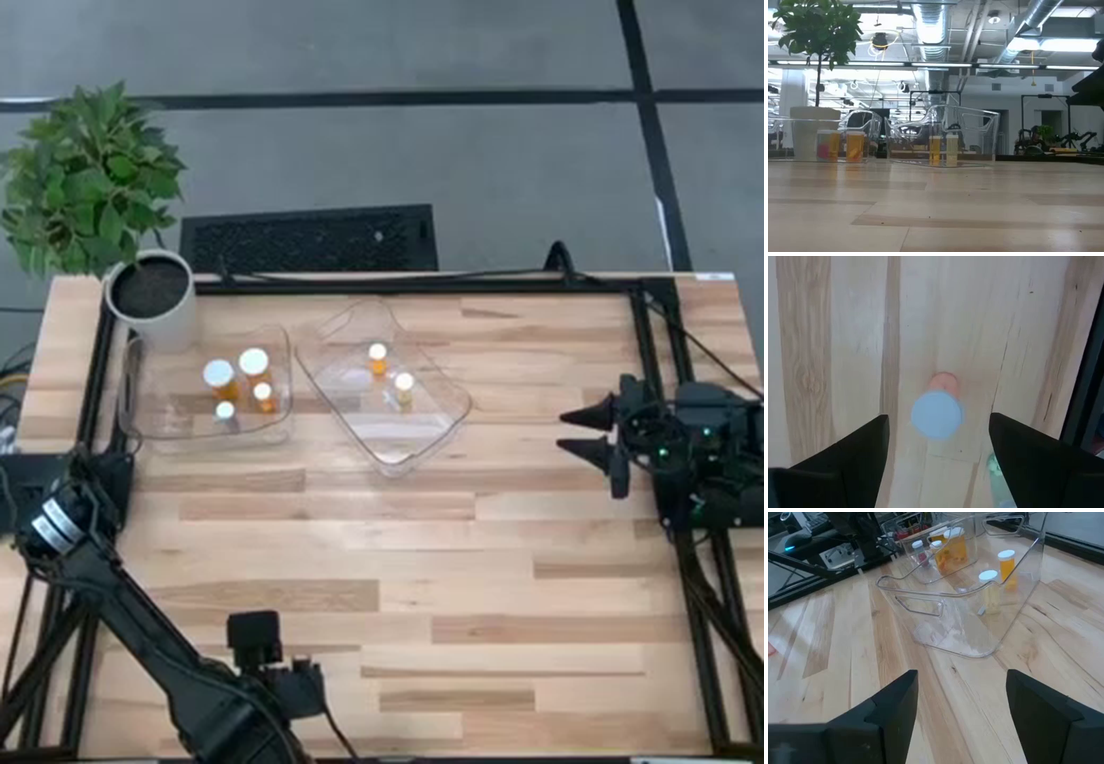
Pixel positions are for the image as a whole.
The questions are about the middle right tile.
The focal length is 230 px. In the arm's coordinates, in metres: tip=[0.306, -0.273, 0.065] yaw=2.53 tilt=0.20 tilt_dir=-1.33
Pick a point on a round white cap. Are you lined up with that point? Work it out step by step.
Round white cap: at (937, 411)
Going straight down, the gripper lands at: (938, 419)
Error right in the image ≈ -0.001 m
Error up in the image ≈ 0.004 m
Image right, in the arm's axes = (cos(yaw), sin(yaw)) = (cos(2.53), sin(2.53)) = (-0.819, 0.574)
Image up, in the arm's axes = (-sin(yaw), cos(yaw)) = (-0.574, -0.819)
Move = error right × image right + error up × image up = -0.001 × (-0.819, 0.574) + 0.004 × (-0.574, -0.819) = (-0.001, -0.004) m
New position = tip + move = (0.306, -0.273) + (-0.001, -0.004) = (0.305, -0.277) m
Distance to move = √((-0.001)² + (-0.004)²) = 0.004 m
Lined up (within 0.02 m)? 0.004 < 0.02, so yes
